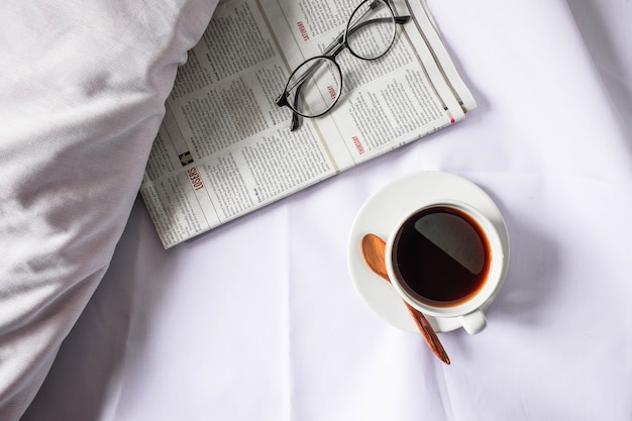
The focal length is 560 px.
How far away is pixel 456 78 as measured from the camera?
1.86 ft

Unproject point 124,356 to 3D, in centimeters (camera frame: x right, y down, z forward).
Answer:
(-20, 15, 59)

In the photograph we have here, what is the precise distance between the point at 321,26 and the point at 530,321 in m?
0.37

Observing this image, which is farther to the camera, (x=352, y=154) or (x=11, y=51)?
(x=352, y=154)

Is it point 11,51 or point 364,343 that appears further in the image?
point 364,343

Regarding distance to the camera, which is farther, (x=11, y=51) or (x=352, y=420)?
(x=352, y=420)

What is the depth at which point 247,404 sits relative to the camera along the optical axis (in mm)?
582

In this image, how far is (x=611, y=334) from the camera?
0.55 metres

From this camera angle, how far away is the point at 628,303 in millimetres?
547

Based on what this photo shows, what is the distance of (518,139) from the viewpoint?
56 cm

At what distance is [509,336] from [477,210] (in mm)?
156

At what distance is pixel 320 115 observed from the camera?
22.8 inches

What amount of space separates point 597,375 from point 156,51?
0.52 m

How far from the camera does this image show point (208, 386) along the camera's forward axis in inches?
23.0

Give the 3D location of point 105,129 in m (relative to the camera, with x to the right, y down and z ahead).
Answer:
(-0.19, -0.07, 0.50)

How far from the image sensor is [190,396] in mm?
586

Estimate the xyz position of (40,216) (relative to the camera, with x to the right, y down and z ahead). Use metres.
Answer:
(-0.24, 0.01, 0.49)

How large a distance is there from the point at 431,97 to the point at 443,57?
4 cm

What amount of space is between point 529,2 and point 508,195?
19 centimetres

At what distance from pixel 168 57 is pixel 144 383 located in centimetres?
33

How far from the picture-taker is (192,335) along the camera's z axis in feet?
1.93
